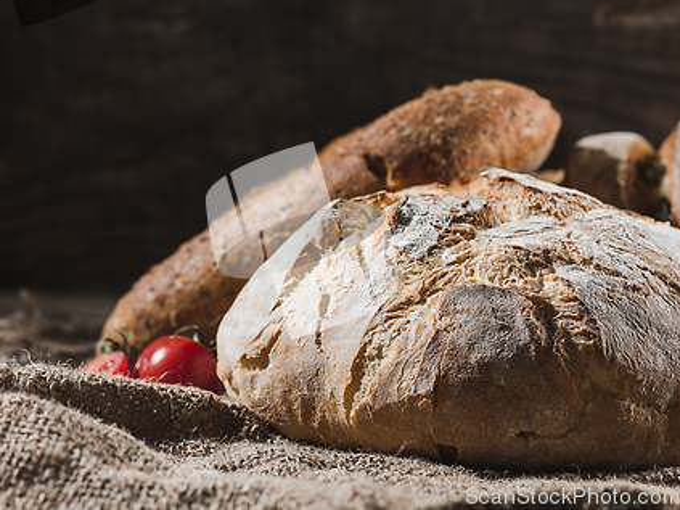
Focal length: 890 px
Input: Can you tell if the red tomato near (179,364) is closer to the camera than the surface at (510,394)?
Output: No
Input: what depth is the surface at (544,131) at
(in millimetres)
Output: 544 millimetres
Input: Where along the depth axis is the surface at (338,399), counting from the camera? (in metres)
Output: 0.353 metres
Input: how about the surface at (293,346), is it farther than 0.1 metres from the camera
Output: Yes
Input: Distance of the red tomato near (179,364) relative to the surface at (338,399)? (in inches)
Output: 4.6 inches
